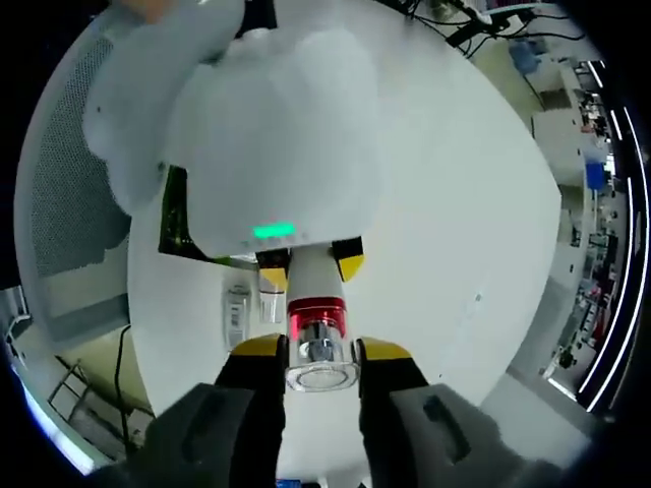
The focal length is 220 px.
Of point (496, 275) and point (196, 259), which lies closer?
point (196, 259)

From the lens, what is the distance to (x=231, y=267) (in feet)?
0.746

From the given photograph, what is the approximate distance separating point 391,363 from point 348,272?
105 mm

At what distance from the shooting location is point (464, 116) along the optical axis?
26.0cm

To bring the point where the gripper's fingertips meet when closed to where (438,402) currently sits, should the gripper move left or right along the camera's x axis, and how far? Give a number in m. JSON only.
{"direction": "right", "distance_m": 0.023}

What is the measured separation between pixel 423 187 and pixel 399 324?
20.5cm

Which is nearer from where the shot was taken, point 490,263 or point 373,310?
point 373,310

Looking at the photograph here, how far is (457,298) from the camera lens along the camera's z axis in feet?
1.049

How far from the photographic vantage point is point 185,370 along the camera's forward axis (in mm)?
236

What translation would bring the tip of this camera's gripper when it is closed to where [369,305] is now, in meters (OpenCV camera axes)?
(0.051, 0.028, 0.150)

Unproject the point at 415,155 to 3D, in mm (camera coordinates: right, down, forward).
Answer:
(124, -120, 252)

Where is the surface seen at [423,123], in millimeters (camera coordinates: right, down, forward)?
(143, -171, 246)

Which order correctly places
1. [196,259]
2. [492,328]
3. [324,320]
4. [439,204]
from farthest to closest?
[492,328] → [439,204] → [196,259] → [324,320]

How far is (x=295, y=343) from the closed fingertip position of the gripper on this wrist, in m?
0.035

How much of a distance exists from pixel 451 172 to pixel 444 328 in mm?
273

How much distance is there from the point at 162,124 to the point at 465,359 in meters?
0.717

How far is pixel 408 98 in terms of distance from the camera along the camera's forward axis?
0.770 feet

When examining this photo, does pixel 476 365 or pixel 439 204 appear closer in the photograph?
pixel 439 204

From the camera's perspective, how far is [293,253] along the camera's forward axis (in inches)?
6.48

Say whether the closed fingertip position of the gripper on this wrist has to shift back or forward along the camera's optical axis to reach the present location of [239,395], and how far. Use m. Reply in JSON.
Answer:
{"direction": "back", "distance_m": 0.078}

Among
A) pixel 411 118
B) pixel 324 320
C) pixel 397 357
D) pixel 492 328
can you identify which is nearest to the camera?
pixel 397 357

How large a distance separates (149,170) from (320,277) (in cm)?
23.8

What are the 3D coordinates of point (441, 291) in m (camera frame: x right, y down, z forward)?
(0.193, 0.078, 0.306)

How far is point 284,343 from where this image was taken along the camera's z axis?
0.332ft

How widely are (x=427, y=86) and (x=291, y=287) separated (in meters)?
0.342

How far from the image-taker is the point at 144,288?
0.671 ft

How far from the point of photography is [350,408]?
1.052 ft
